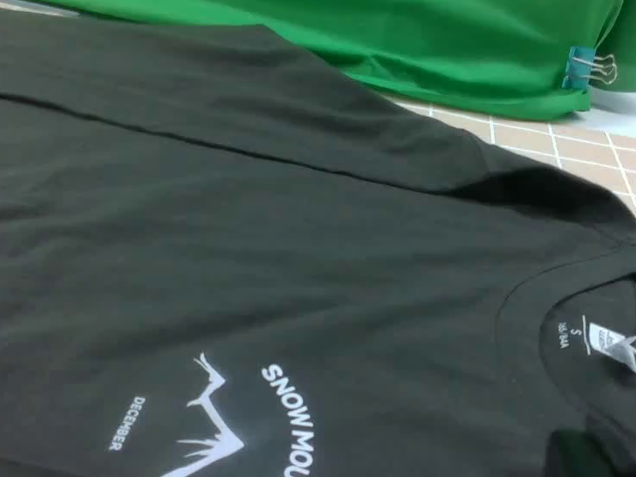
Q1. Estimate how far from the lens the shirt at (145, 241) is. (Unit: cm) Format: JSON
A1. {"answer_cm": 39.5}

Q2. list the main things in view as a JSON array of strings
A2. ["dark t-shirt with white print", "green fabric", "blue binder clip", "tan surface with white grid lines"]

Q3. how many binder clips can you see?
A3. one

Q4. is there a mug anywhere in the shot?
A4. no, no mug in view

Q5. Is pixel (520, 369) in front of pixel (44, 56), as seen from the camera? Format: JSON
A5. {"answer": true}

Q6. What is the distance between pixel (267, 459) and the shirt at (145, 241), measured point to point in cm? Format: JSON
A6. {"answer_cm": 14.7}

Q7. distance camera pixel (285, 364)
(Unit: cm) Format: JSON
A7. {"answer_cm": 33.7}

